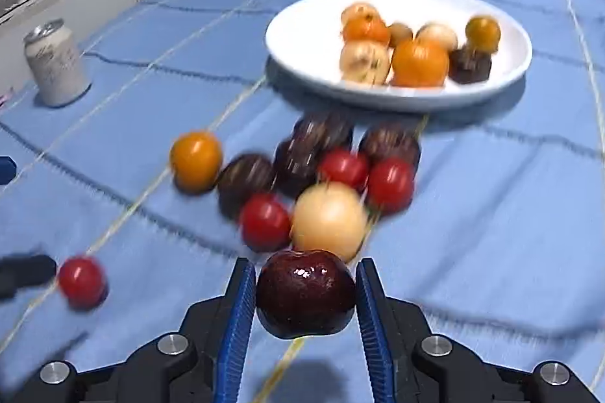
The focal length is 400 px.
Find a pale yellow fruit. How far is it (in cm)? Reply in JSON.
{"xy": [328, 220], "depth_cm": 20.3}
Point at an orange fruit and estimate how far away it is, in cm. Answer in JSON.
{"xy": [195, 160], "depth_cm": 25.3}
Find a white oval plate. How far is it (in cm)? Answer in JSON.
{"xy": [304, 52], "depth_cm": 37.9}
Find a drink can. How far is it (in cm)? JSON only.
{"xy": [56, 65], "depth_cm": 36.3}
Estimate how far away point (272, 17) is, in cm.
49.4
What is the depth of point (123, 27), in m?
0.535
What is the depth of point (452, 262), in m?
0.205
